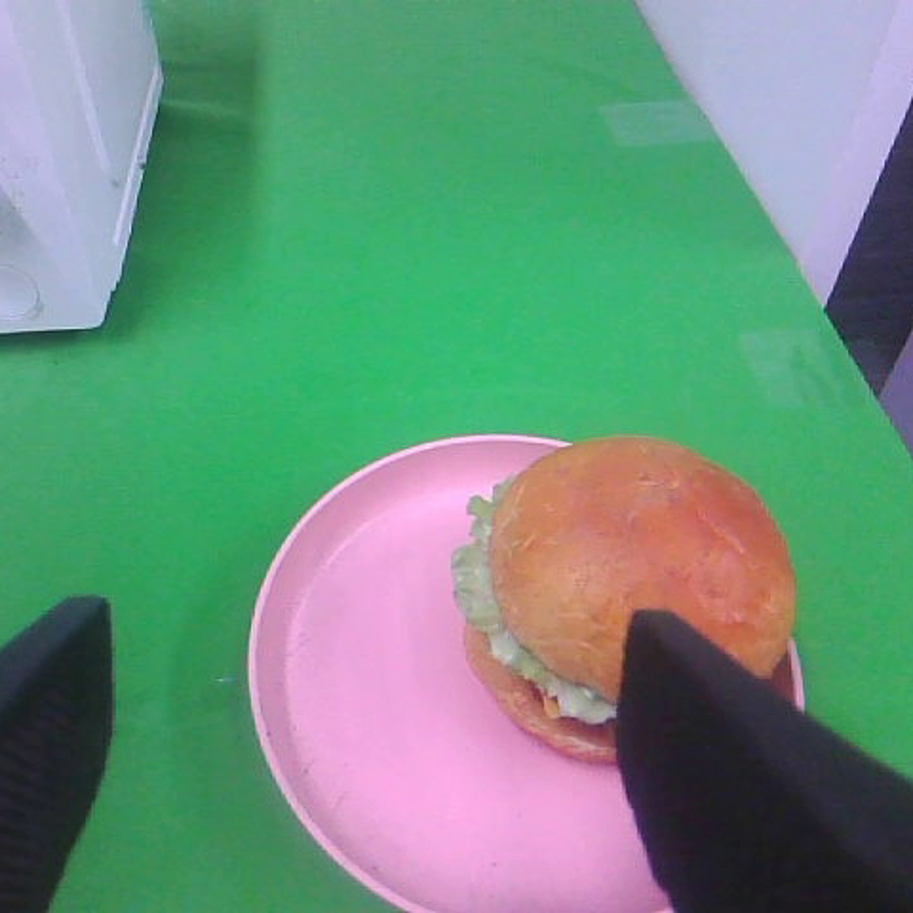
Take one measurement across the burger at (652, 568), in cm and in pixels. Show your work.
Actual size ≈ 12.4 cm
Edges: (470, 663), (767, 509)
Size in pixels = √((767 − 470)² + (663 − 509)²) = 335 px
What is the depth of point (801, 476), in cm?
45.5
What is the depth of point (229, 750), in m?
0.373
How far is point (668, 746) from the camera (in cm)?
10.6
